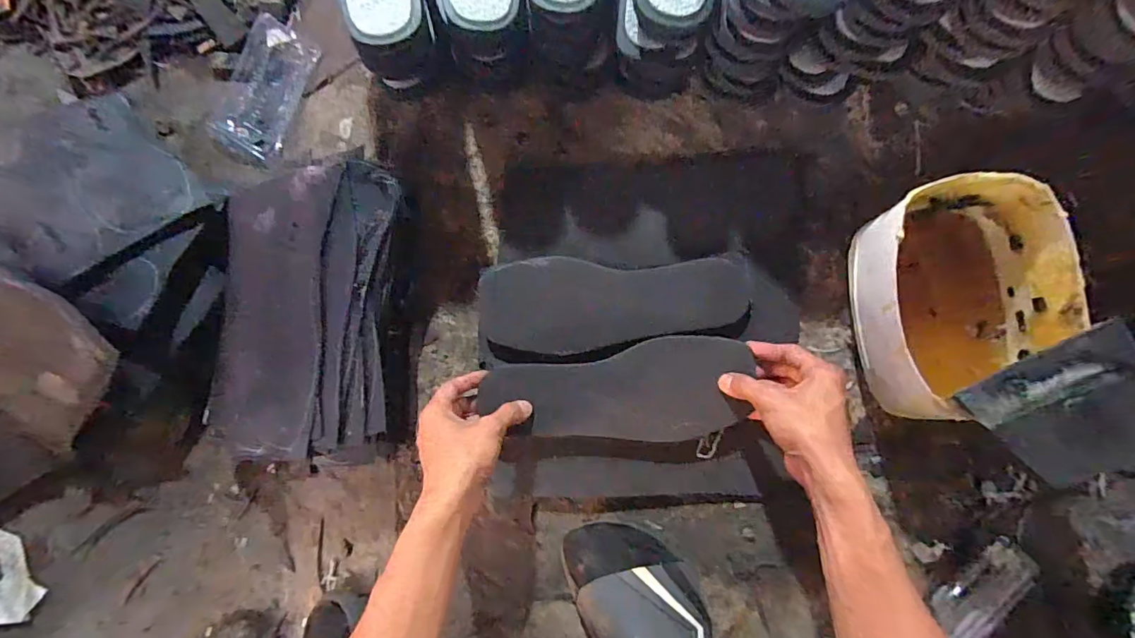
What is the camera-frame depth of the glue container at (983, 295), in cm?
44.4
